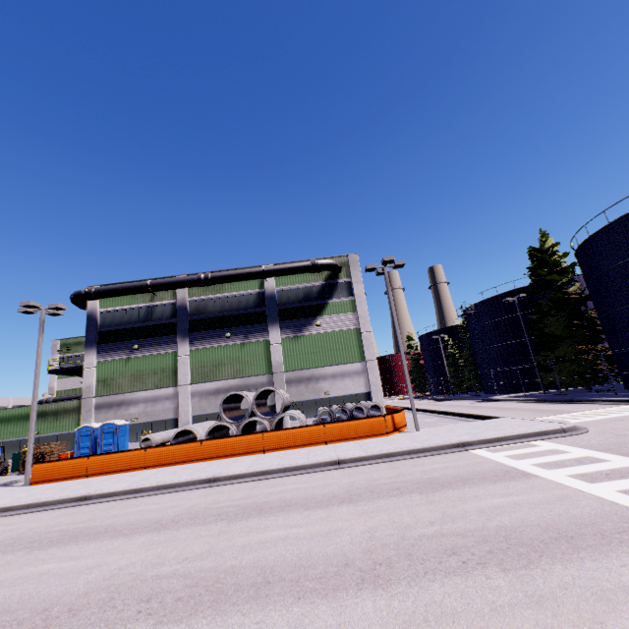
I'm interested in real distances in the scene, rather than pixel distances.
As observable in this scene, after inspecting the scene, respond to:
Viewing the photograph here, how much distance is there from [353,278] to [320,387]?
10213 millimetres

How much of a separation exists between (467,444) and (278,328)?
18.1 meters

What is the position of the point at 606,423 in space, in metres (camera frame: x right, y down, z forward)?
(12.96, 4.82, 13.95)

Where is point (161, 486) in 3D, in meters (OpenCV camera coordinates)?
(-6.01, 6.75, 12.38)

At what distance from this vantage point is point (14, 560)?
741 centimetres

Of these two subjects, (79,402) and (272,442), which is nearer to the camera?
(272,442)

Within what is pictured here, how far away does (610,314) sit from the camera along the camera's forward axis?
24781mm

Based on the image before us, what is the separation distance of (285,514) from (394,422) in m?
11.5

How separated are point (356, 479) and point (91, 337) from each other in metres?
27.3

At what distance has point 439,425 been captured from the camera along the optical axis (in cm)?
2106

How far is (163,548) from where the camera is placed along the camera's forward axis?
6926 millimetres

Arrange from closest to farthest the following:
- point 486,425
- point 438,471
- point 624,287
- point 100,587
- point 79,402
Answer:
1. point 100,587
2. point 438,471
3. point 486,425
4. point 624,287
5. point 79,402

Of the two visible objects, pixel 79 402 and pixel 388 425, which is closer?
pixel 388 425

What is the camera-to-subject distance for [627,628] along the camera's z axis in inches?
130

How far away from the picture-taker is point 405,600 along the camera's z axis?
13.8ft

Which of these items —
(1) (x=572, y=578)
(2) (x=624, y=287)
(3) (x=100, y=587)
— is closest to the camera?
(1) (x=572, y=578)

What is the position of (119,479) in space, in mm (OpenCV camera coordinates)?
(-9256, 7811, 14922)

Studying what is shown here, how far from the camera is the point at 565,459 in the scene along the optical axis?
31.0 feet

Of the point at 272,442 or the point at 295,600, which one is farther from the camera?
the point at 272,442

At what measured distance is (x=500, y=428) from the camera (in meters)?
14.5

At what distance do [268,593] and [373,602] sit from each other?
1628mm

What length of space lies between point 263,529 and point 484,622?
4.98m

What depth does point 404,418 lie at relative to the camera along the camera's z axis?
1966cm
